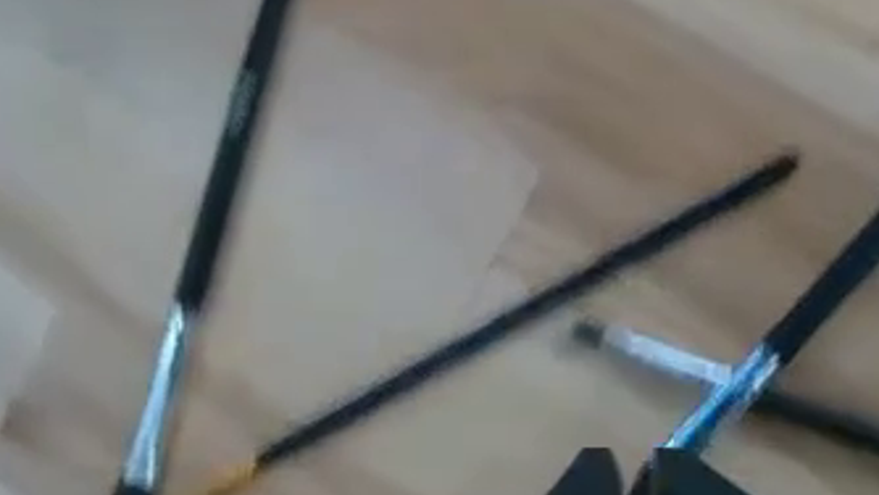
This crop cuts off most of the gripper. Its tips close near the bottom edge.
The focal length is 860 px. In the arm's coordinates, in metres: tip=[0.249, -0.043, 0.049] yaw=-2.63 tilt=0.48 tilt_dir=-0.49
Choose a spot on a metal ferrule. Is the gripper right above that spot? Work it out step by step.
Metal ferrule: pixel (719, 393)
Where the gripper would land: (699, 438)
Error right in the image ≈ 0.004 m
Error up in the image ≈ 0.009 m
Image right, in the arm's axes = (cos(yaw), sin(yaw)) = (cos(-2.63), sin(-2.63)) = (-0.872, -0.490)
Image up, in the arm's axes = (-sin(yaw), cos(yaw)) = (0.490, -0.872)
Move = error right × image right + error up × image up = 0.004 × (-0.872, -0.490) + 0.009 × (0.490, -0.872) = (0.001, -0.010) m
New position = tip + move = (0.249, -0.043) + (0.001, -0.010) = (0.250, -0.053) m
Distance to move = √(0.001² + (-0.010)²) = 0.010 m
Lined up (within 0.02 m)? 0.010 < 0.02, so yes
